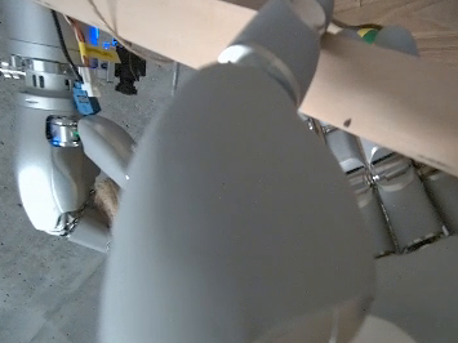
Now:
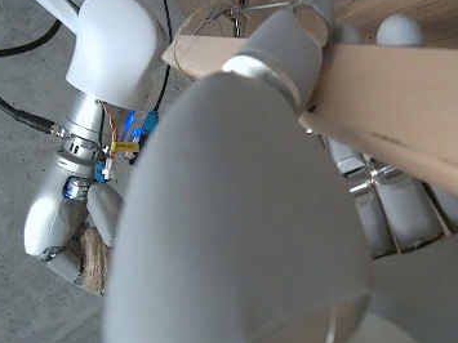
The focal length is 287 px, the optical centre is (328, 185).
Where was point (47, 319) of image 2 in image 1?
[59, 271]
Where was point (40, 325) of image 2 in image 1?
[55, 278]
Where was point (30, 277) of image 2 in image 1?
[27, 238]
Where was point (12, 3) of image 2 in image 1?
out of view
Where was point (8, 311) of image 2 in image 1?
[18, 272]
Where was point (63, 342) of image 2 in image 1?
[83, 288]
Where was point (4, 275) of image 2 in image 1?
out of view
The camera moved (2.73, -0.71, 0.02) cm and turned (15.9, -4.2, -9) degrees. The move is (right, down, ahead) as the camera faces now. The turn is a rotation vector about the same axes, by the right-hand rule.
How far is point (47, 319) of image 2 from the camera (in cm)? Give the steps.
Match in image 1: (59, 271)
Lens distortion: small, but non-square pixels can throw off triangulation
Estimated depth ≈ 73.8 cm
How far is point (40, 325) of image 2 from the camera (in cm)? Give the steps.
Match in image 1: (55, 278)
Lens distortion: small, but non-square pixels can throw off triangulation
Estimated depth ≈ 73.2 cm
